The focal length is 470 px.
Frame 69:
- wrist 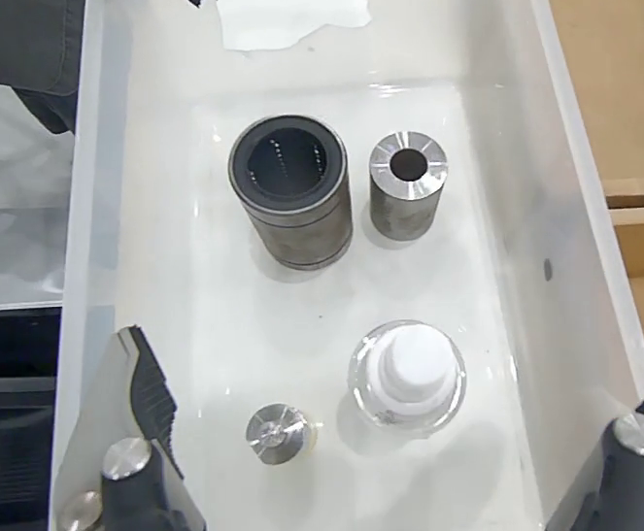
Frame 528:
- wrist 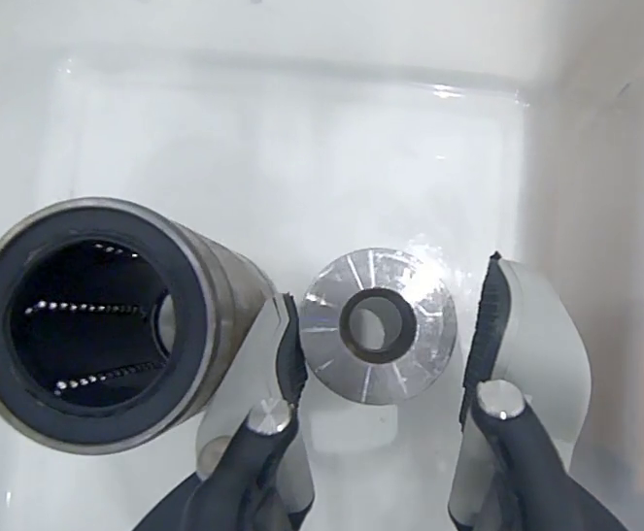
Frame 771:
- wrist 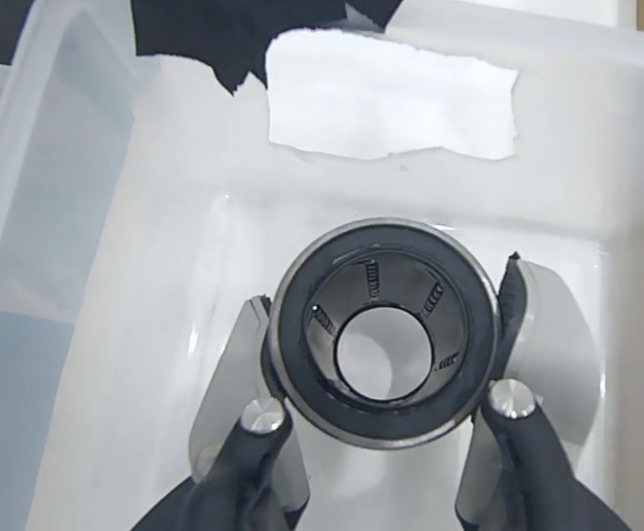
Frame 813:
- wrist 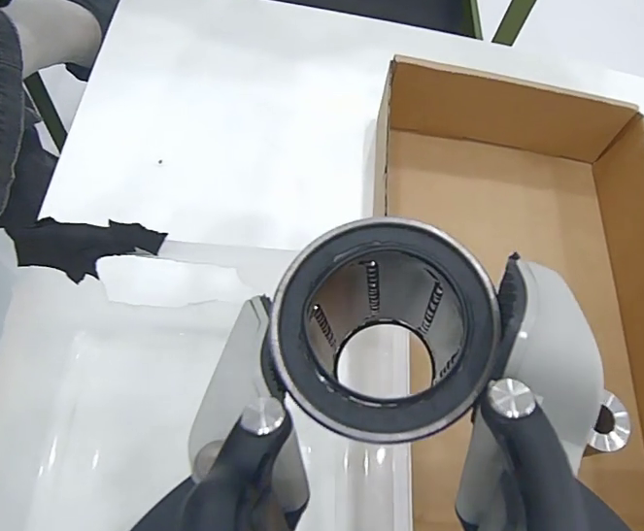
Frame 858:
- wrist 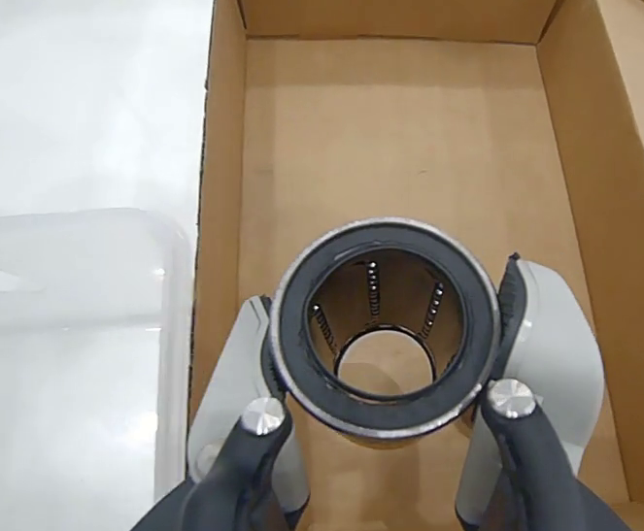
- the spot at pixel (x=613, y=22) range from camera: 0.248 m
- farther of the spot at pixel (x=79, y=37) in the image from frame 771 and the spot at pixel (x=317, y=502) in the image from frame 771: the spot at pixel (x=317, y=502) in the image from frame 771
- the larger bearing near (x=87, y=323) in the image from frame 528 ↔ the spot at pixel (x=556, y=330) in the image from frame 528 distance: 0.113 m
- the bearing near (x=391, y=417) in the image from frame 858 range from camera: 0.099 m
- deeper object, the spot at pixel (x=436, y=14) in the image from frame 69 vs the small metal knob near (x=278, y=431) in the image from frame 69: the spot at pixel (x=436, y=14) in the image from frame 69
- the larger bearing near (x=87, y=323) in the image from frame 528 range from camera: 0.125 m
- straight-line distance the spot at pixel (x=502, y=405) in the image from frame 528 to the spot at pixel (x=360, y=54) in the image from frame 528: 0.128 m
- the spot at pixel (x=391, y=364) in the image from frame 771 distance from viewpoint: 0.180 m
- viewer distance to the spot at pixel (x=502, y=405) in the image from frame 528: 0.082 m
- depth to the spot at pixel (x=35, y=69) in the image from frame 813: 0.524 m
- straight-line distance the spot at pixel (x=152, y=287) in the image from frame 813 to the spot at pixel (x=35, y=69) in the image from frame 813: 0.391 m
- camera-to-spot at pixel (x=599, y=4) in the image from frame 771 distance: 0.221 m
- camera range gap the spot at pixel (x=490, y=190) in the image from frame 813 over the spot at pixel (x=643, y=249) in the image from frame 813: 0.055 m
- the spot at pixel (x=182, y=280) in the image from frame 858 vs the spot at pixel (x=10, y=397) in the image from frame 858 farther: the spot at pixel (x=10, y=397) in the image from frame 858
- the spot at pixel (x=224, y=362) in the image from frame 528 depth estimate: 0.101 m
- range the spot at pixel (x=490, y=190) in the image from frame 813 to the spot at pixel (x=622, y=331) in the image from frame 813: 0.156 m
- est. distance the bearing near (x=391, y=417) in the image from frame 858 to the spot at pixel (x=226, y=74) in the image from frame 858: 0.225 m
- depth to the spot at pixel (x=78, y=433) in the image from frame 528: 0.098 m
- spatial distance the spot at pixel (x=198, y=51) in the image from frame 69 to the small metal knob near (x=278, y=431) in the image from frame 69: 0.209 m
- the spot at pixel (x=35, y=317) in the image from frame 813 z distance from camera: 0.305 m
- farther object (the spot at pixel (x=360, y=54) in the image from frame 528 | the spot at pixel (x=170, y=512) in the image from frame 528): the spot at pixel (x=360, y=54) in the image from frame 528
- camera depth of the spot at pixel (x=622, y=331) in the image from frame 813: 0.325 m
